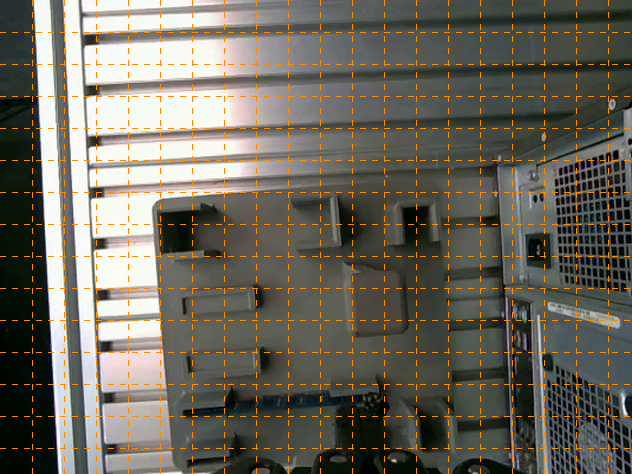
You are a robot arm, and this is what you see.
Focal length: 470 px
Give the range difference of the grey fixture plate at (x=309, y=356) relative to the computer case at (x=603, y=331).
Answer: ~12.7 cm
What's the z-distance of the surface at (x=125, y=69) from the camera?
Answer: ~36.9 cm
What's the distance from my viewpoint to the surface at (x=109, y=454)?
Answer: ~36.4 cm
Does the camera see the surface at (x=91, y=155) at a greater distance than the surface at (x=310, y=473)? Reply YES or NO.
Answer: YES
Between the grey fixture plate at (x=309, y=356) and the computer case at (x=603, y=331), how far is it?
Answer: ~20.0 cm
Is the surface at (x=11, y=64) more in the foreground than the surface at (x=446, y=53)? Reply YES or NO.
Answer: NO
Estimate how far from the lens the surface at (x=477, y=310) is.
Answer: ~36.2 cm
